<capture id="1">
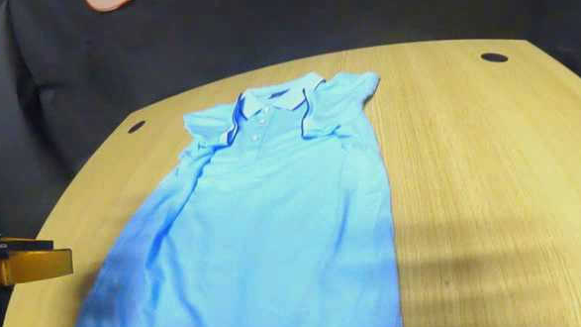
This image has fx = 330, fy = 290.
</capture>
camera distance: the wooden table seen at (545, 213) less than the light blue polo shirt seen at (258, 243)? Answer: yep
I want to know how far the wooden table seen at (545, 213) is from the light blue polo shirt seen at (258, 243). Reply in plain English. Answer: The distance is about 26.6cm.
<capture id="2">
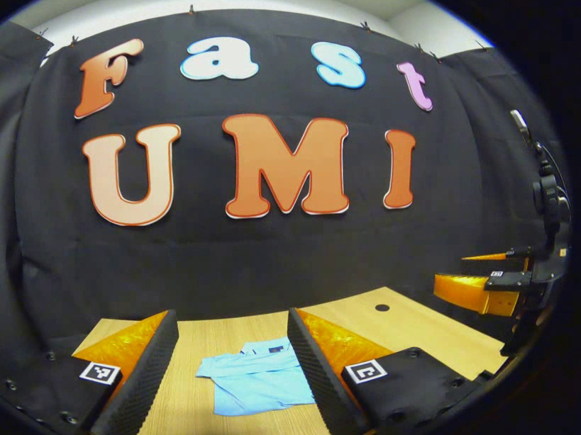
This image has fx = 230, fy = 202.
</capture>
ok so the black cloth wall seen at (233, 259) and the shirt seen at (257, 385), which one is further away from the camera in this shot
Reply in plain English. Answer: The black cloth wall is more distant.
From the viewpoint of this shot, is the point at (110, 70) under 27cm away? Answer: nope
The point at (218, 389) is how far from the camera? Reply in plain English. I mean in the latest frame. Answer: 33.7cm.
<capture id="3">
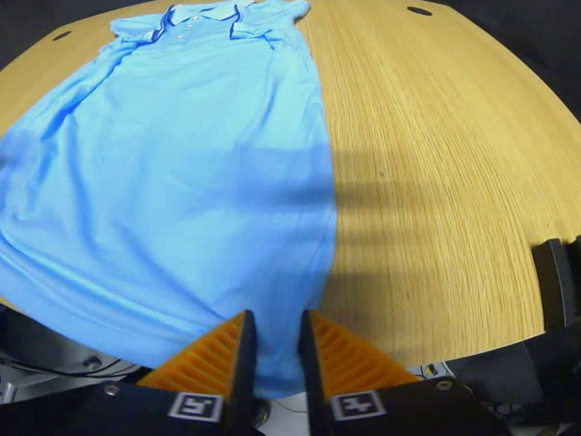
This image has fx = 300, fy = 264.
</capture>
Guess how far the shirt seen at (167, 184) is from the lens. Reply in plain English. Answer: It's about 18.2cm away.
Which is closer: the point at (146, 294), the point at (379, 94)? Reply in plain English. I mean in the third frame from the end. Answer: The point at (146, 294) sits closer.
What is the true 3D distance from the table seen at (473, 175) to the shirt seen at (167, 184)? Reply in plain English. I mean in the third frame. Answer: About 22.0cm apart.
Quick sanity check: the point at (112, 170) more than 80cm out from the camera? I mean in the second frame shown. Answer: nope
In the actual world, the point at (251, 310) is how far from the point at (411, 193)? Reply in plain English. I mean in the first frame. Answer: Close to 18.6cm.
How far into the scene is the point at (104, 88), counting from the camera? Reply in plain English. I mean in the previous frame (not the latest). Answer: That's 41.7cm.
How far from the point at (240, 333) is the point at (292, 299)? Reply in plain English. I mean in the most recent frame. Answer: The distance is about 3.7cm.
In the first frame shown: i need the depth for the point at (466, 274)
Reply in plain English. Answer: It's 19.3cm away.
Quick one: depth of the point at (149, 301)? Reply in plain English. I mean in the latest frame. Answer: That's 14.2cm.
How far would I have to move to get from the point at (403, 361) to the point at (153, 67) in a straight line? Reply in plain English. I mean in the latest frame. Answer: Around 37.5cm.
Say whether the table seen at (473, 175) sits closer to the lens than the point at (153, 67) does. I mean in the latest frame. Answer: yep
